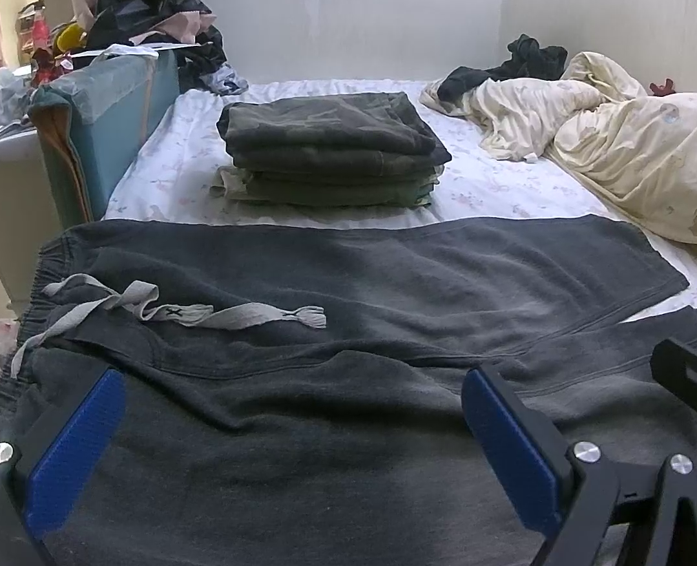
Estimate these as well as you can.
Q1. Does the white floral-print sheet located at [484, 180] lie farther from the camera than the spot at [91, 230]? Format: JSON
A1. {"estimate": true}

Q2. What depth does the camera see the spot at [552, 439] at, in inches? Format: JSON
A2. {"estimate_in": 3.2}

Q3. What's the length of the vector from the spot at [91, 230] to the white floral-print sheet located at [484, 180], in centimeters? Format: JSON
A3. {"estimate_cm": 65.6}

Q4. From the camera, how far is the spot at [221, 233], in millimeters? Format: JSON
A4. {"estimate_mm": 481}

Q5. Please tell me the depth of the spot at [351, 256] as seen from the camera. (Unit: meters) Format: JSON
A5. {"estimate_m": 0.485}

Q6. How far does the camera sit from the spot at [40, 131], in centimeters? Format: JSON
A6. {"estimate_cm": 36.4}

